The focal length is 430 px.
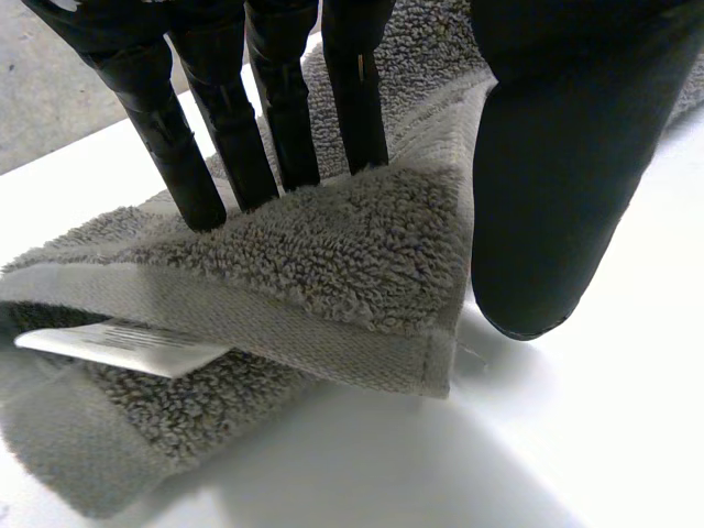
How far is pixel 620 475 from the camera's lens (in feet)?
0.614

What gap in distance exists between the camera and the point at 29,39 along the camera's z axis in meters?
0.507

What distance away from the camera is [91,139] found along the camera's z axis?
19.46 inches

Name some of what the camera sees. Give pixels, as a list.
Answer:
- white label (121, 347)
- towel (329, 253)
- table (463, 473)

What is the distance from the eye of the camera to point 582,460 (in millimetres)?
193

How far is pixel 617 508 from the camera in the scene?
0.590 ft

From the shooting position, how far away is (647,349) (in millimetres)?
222

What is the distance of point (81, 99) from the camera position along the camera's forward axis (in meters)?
0.555

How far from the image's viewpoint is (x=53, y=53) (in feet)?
1.716

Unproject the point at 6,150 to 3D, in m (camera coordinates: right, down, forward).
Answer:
(-0.433, -0.147, 0.534)

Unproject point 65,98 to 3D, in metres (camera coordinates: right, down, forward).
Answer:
(-0.367, -0.216, 0.545)

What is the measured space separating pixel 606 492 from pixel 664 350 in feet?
0.271
